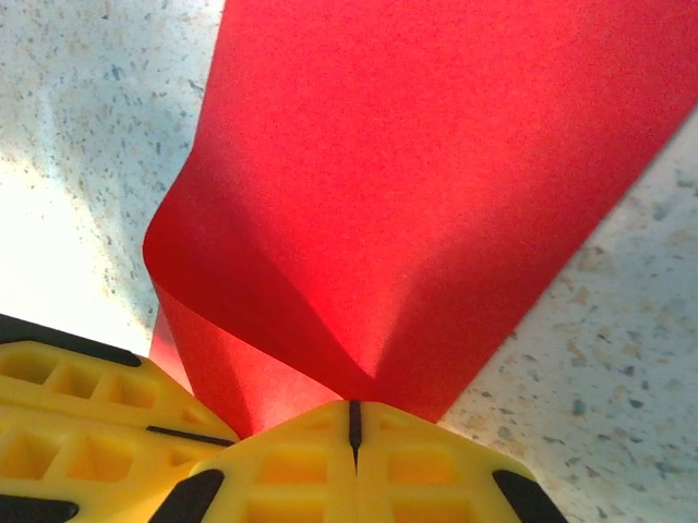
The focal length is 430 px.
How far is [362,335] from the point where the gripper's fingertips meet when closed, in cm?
2.0

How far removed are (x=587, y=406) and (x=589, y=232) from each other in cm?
3.1

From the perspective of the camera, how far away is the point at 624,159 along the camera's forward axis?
0.063 m

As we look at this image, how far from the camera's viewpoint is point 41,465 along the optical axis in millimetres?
82

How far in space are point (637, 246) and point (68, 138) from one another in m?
0.186

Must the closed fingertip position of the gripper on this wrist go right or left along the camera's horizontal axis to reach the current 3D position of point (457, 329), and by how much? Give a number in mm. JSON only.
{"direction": "right", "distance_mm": 20}

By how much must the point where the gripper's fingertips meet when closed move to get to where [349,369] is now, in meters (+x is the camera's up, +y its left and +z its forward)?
(0.010, 0.002, 0.010)

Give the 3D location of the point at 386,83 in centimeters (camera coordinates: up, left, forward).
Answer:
(3.5, -0.7, 8.2)

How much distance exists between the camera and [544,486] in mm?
83

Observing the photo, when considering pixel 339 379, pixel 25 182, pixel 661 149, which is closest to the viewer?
pixel 661 149

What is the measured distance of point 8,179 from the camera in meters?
0.206

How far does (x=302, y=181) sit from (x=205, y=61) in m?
0.044

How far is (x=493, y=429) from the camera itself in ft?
0.285

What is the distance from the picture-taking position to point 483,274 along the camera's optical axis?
0.080 m

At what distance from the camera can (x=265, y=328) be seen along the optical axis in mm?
113

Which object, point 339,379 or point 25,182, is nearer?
point 339,379

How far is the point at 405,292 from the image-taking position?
0.294ft

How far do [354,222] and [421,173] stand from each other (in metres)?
0.019

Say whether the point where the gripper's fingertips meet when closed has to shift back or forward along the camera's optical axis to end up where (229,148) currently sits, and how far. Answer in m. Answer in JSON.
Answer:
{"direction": "forward", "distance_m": 0.018}

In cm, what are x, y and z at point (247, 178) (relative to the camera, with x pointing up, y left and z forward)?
(2.2, 2.6, 10.9)

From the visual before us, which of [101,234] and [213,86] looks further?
[101,234]

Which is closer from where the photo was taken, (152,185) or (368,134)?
(368,134)

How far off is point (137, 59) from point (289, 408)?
110mm

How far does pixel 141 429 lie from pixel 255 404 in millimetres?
30

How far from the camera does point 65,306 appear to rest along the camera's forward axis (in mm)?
201

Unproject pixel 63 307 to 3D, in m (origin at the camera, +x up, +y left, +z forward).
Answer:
(-0.020, 0.138, 0.204)

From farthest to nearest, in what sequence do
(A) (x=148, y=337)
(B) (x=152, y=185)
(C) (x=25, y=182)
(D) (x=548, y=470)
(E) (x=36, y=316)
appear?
(E) (x=36, y=316)
(C) (x=25, y=182)
(A) (x=148, y=337)
(B) (x=152, y=185)
(D) (x=548, y=470)
